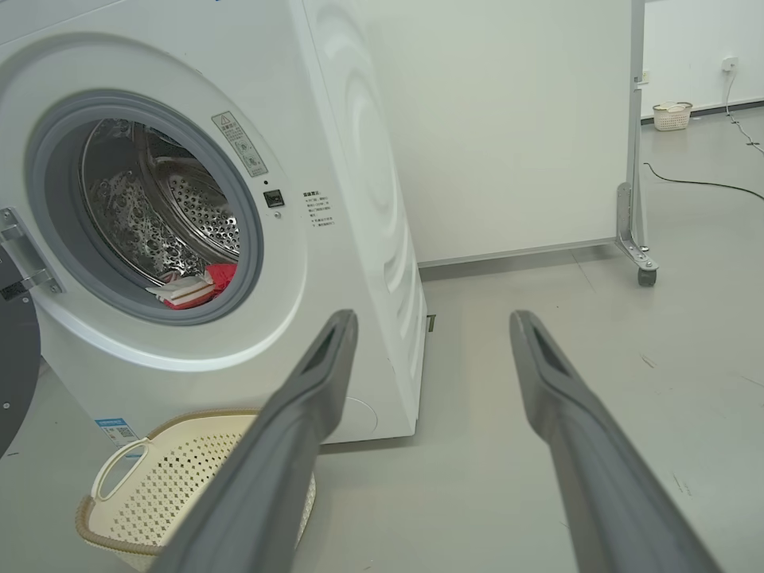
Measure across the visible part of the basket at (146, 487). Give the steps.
Physical size ~ 22.0 cm
Opposite edges: (103, 548), (200, 412)
Apparent size = sqrt((200 - 103)**2 + (548 - 412)**2) = 167 px
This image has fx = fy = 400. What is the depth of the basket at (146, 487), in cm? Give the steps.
Distance from the camera = focal length * physical size / apparent size = 400 * 22.0 / 167 = 52.7 cm
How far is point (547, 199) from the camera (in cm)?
104.5
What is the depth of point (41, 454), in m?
0.852
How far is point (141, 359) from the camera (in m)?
0.613
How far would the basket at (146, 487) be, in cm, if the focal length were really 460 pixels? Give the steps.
Distance from the camera = focal length * physical size / apparent size = 460 * 22.0 / 167 = 60.6 cm
